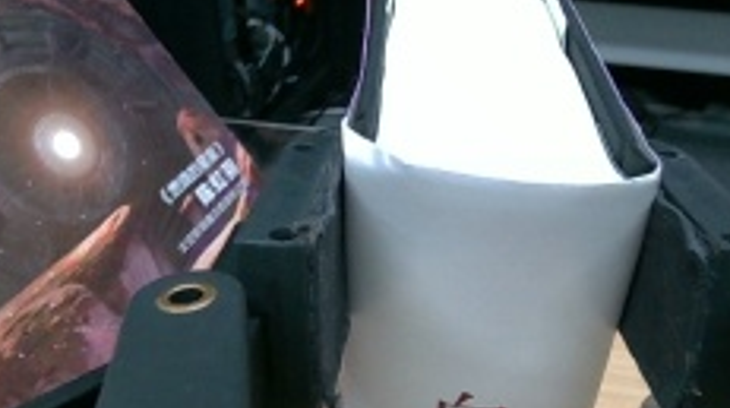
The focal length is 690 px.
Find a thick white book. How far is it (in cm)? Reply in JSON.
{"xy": [523, 238], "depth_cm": 8.1}
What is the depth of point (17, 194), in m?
0.198
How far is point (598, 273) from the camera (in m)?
0.086
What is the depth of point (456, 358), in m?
0.088
